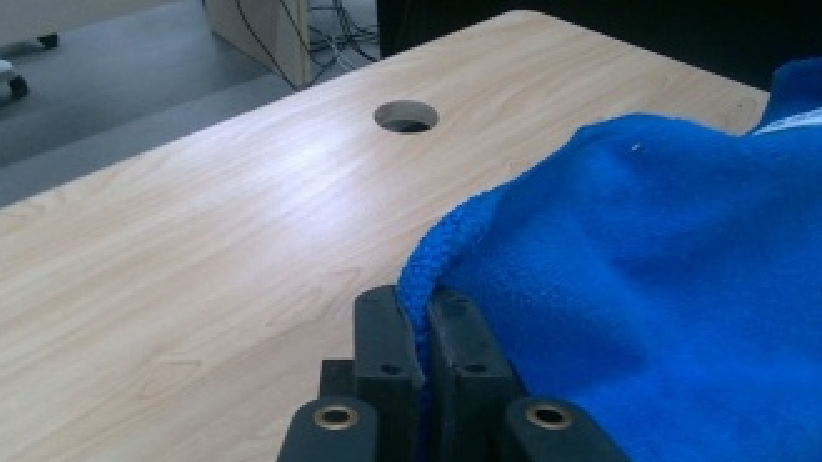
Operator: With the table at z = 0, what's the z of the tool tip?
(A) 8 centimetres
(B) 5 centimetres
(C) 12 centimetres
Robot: (C) 12 centimetres
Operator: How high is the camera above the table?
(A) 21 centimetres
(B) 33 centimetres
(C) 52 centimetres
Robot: (A) 21 centimetres
